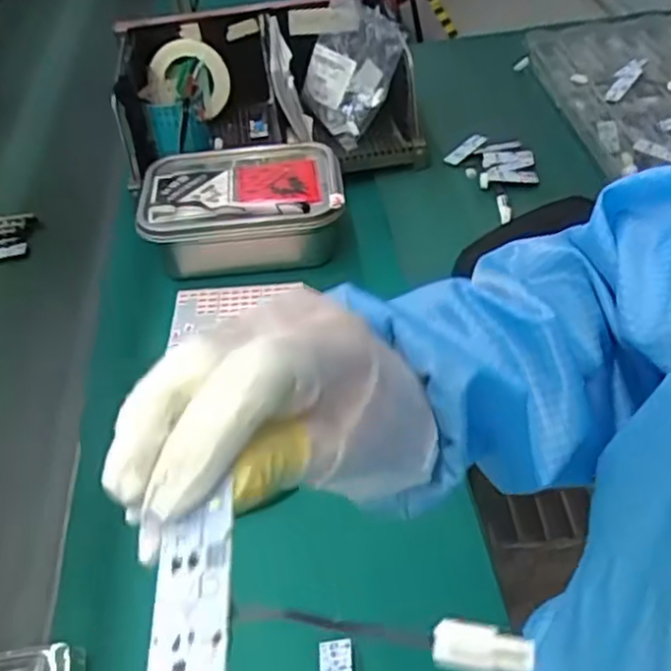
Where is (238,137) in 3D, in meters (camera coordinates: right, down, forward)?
(-0.140, -0.286, 1.026)

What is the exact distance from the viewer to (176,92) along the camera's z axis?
97.6 cm

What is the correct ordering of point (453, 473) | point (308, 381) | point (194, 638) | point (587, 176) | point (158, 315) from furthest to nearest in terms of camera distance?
1. point (587, 176)
2. point (158, 315)
3. point (453, 473)
4. point (308, 381)
5. point (194, 638)

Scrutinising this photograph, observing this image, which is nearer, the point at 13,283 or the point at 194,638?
the point at 194,638

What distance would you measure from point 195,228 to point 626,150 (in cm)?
59.3

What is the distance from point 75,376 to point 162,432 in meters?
0.777

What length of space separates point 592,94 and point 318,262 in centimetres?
51.3

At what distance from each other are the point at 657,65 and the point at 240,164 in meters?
0.687

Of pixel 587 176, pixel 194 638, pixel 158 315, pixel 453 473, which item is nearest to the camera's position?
pixel 194 638

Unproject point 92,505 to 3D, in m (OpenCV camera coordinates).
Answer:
(-0.210, 0.146, 0.626)

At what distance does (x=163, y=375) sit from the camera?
0.224 meters

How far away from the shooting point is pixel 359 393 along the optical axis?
0.810 feet

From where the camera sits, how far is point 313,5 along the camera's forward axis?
1.036 metres

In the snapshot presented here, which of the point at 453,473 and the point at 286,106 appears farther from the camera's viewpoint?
the point at 286,106

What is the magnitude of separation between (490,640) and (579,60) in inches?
45.31

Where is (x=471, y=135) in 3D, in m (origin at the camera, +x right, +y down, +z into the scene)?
(0.196, -0.288, 1.027)

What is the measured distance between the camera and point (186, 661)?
19.1 centimetres

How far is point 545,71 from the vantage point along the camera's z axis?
1.140m

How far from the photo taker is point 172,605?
201 millimetres

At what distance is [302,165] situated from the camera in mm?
892

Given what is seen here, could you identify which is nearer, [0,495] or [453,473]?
[453,473]

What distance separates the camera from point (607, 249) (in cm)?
39.2

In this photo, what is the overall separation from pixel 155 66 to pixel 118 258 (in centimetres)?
37.9
